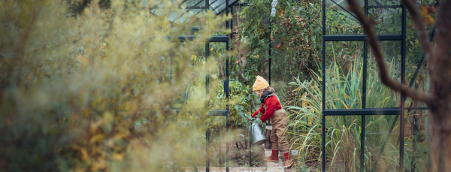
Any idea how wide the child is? 0.38 m
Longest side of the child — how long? 1.01 m
